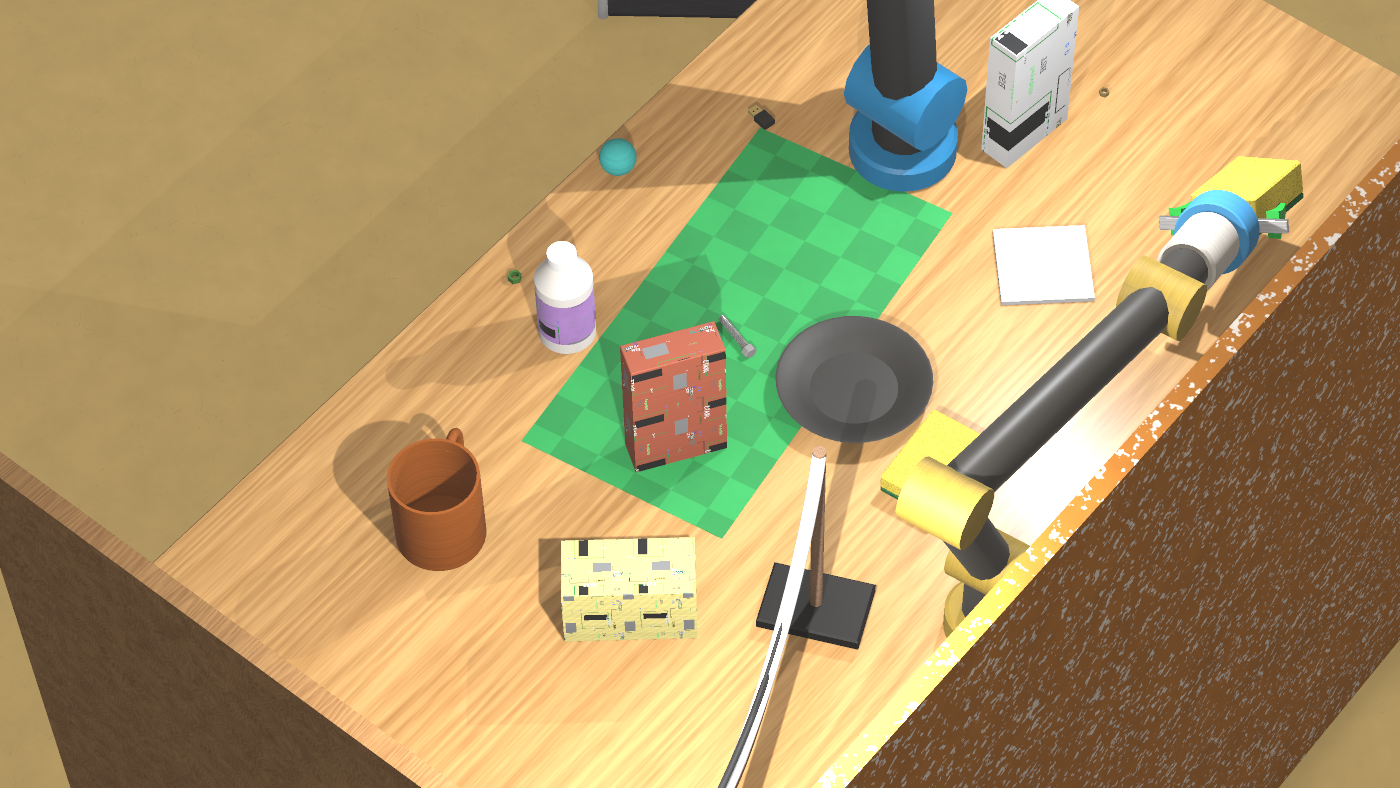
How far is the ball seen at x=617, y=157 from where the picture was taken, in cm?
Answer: 370 centimeters
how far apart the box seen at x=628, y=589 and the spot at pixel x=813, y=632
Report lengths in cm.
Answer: 19 centimeters
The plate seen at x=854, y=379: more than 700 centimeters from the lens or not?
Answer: no
